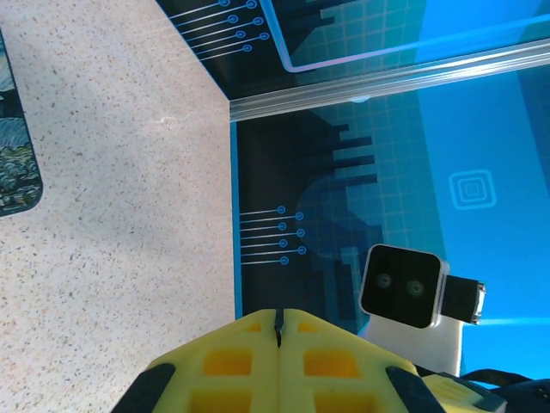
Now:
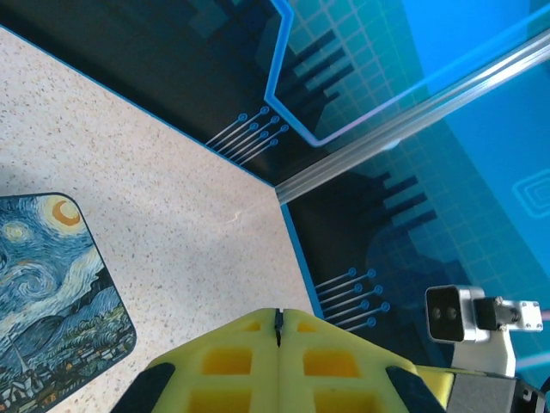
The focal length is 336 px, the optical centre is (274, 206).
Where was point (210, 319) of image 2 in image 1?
[129, 208]
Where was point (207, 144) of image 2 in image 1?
[172, 19]
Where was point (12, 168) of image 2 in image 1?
out of view
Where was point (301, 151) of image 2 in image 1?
[271, 70]
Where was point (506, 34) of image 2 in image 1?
[505, 28]
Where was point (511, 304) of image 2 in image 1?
moved
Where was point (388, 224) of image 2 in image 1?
[330, 175]
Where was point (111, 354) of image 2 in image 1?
[2, 202]
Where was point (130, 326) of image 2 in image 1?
[36, 177]
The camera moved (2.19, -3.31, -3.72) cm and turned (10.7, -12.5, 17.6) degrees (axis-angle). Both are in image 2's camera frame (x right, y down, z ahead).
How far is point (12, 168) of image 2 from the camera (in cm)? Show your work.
Match in image 1: out of view, so can't triangulate
Estimated depth ~ 30.2 cm
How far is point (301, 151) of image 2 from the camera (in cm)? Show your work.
Match in image 1: (271, 70)
Lens distortion: small
With the camera's turn undone = (271, 70) rotated by (-10.7, 12.5, -17.6) degrees = (312, 133)
Shift in y = 133 - 151 = -18 px
Pixels from centre = 133 - 206 = -73 px
Depth = (focal length * move down - pixels from centre * move ahead) / shift = (336 * (-3.31) - (-73) * (-3.72)) / (-18) = (-1112.16 - 271.56) / (-18) = -1383.72 / (-18) = 76.9 cm
